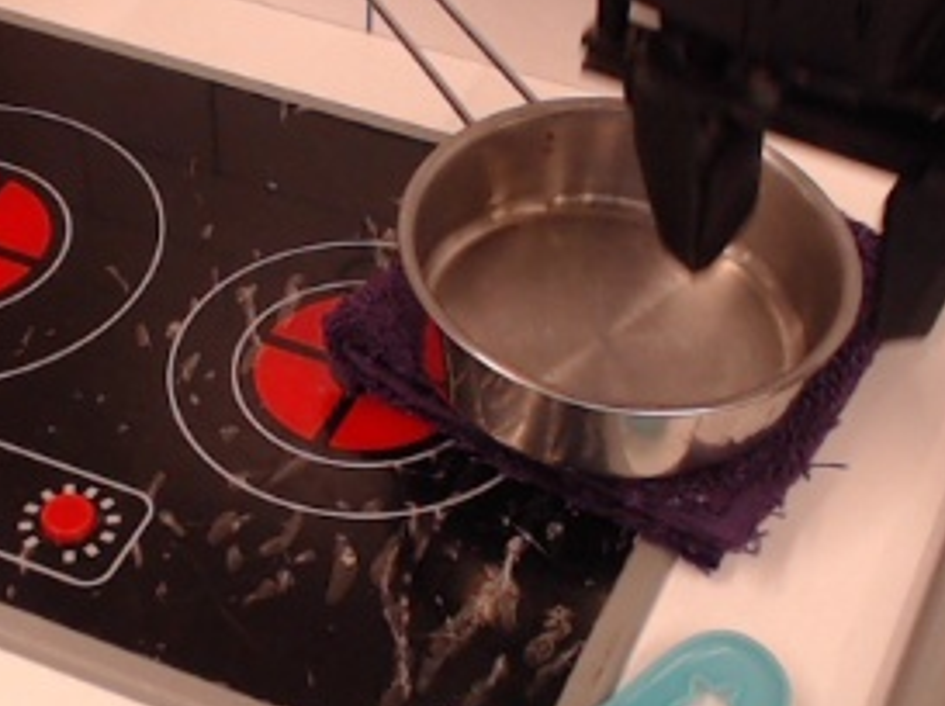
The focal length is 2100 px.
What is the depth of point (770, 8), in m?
0.369
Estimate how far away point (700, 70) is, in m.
0.398
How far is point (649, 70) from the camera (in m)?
0.398
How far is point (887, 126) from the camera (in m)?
0.386
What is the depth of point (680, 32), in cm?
39.8
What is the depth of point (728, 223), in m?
0.436
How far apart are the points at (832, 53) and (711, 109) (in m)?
0.034
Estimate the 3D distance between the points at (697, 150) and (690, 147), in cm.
0.2
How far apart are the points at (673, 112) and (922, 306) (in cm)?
6.0
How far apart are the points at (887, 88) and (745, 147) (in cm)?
6.0
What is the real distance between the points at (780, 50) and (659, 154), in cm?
4.0
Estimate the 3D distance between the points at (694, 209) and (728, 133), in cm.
1.6
